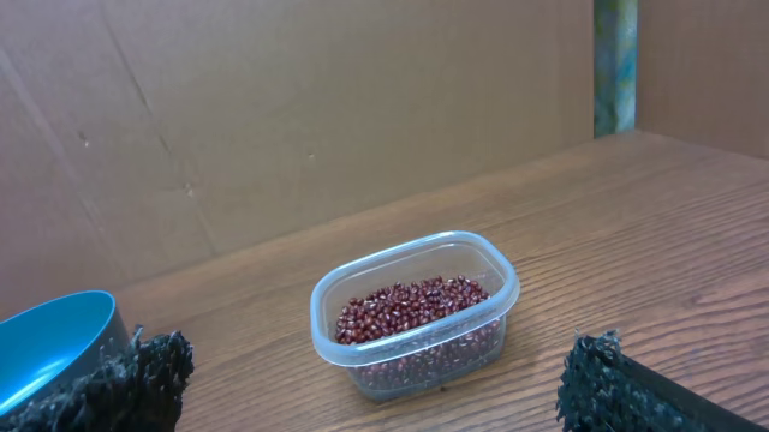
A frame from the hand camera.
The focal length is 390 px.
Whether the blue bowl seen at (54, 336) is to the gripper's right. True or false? False.
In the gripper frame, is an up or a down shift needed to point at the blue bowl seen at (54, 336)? down
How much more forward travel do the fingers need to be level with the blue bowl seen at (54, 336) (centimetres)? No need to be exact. 22
